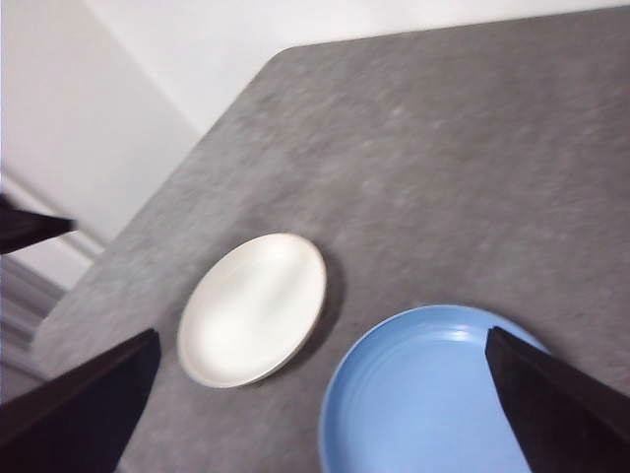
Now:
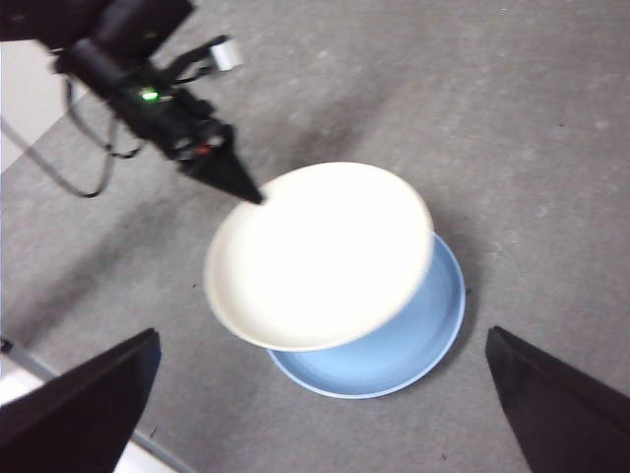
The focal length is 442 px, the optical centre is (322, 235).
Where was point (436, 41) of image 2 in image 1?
[528, 84]
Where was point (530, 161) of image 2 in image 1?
out of view
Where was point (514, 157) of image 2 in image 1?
out of view
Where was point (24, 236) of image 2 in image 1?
[113, 321]
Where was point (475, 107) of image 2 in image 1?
[584, 164]
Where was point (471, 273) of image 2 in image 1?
hidden
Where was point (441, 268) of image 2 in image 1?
hidden
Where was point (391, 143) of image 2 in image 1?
[477, 213]
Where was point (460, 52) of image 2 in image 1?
[559, 95]
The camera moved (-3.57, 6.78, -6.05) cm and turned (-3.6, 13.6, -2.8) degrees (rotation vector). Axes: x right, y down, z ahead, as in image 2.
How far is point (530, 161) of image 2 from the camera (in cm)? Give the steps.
Same point in image 1: out of view, so can't triangulate
Depth ≈ 49.3 cm
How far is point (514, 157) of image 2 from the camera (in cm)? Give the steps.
Same point in image 1: out of view, so can't triangulate
Depth ≈ 50.1 cm
